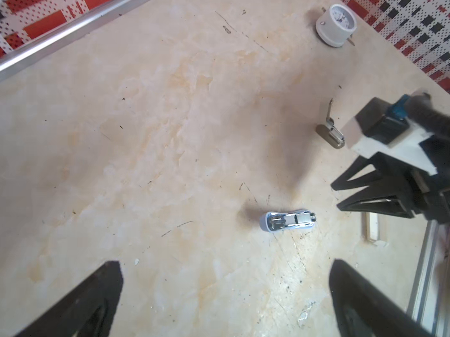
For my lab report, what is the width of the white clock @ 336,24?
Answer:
Around 80 millimeters
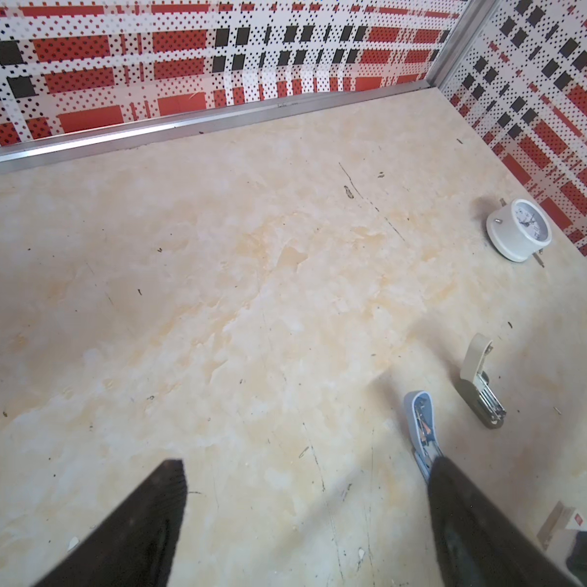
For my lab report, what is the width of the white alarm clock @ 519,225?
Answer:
Around 97 millimeters
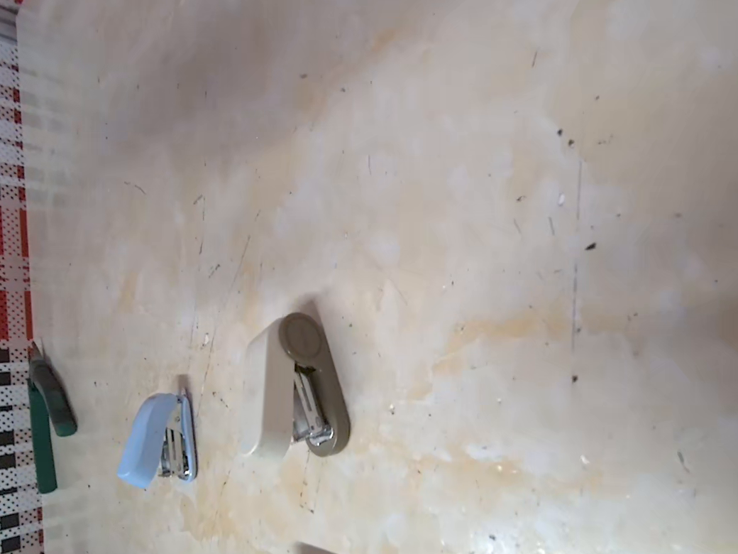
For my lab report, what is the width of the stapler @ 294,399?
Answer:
Around 45 millimeters
